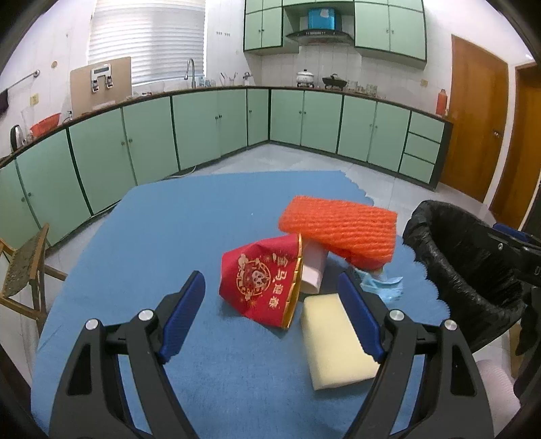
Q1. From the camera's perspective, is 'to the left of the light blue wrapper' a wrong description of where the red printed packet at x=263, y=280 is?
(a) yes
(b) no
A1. (b)

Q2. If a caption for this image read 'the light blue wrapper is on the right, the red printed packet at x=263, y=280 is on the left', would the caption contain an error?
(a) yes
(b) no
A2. (b)

